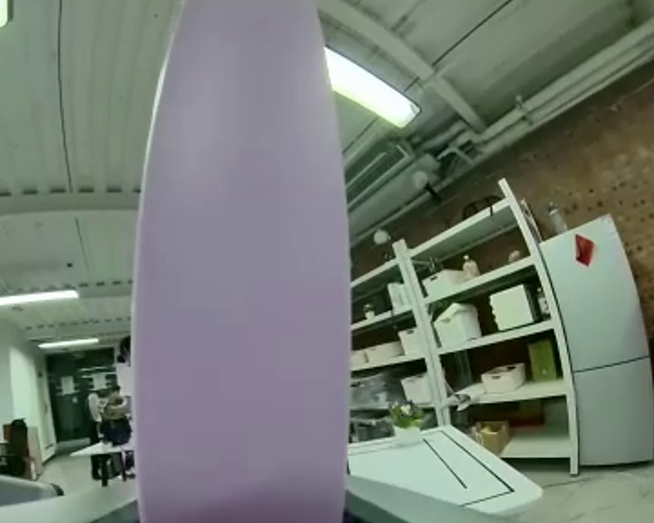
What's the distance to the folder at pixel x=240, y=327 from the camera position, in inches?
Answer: 1.9
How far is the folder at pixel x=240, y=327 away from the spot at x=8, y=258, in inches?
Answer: 157.5
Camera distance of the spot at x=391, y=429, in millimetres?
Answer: 2418
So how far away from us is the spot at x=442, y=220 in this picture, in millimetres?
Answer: 3068
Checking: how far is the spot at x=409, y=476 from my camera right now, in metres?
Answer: 0.581
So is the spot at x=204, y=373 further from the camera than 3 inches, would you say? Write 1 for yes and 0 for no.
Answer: 0
